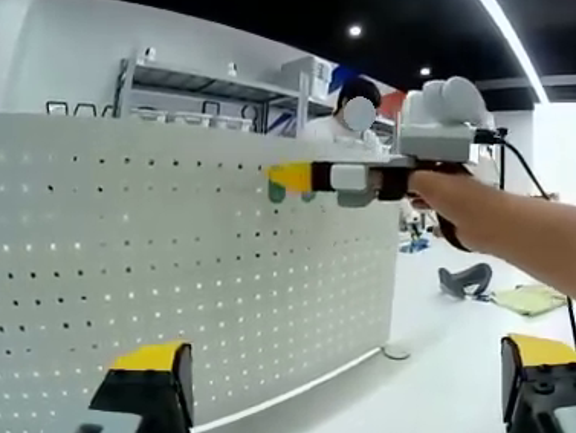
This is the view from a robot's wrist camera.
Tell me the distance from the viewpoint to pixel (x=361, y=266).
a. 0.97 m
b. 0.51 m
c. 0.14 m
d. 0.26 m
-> b. 0.51 m
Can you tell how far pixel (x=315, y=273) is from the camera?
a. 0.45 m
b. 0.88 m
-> a. 0.45 m
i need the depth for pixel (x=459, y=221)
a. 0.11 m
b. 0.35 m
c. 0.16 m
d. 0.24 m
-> d. 0.24 m
